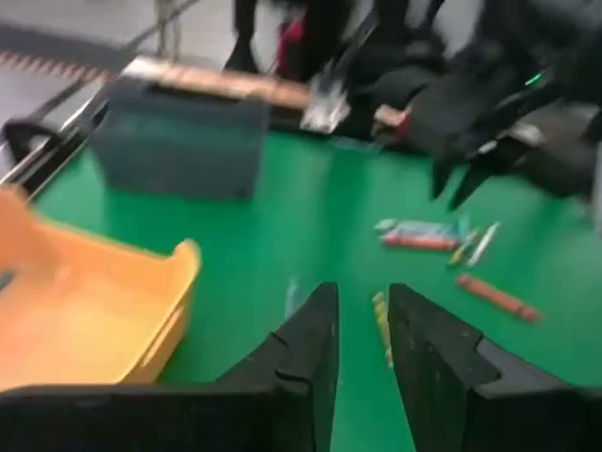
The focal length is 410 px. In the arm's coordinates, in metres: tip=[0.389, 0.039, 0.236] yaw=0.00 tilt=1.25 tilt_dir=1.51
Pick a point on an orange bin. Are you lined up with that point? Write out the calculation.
Orange bin: at (38, 301)
Spot straight below the gripper: below the picture
Error right in the picture ≈ -0.229 m
Error up in the picture ≈ 0.159 m
Picture right, in the arm's axes = (cos(yaw), sin(yaw)) = (cos(0.00), sin(0.00)) = (1.000, 0.000)
Picture up, in the arm's axes = (-sin(yaw), cos(yaw)) = (0.000, 1.000)
Move = error right · picture right + error up · picture up = -0.229 · (1.000, 0.000) + 0.159 · (0.000, 1.000) = (-0.229, 0.159) m
Target = tip + move = (0.389, 0.039) + (-0.229, 0.159) = (0.160, 0.198) m
Distance to move = √((-0.229)² + 0.159²) = 0.279 m
Lined up (within 0.02 m)? 0.279 ≥ 0.02, so no
